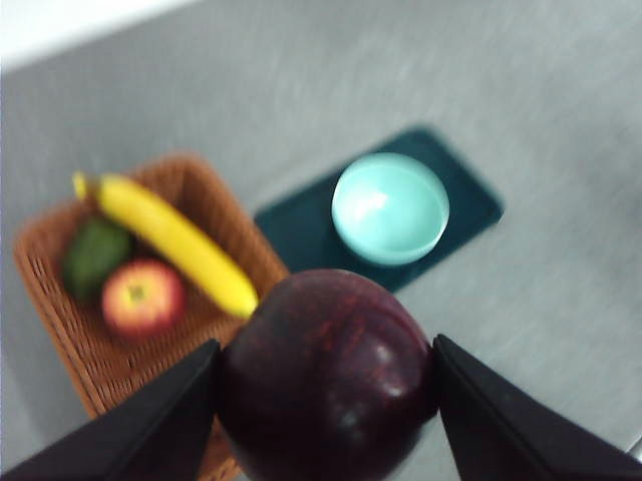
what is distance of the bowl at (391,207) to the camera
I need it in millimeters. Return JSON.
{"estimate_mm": 528}
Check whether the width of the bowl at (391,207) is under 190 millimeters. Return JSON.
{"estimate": true}
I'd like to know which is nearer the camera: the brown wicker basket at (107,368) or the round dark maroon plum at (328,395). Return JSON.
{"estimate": "round dark maroon plum"}
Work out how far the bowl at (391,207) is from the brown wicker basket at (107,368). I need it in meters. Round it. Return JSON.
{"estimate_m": 0.33}
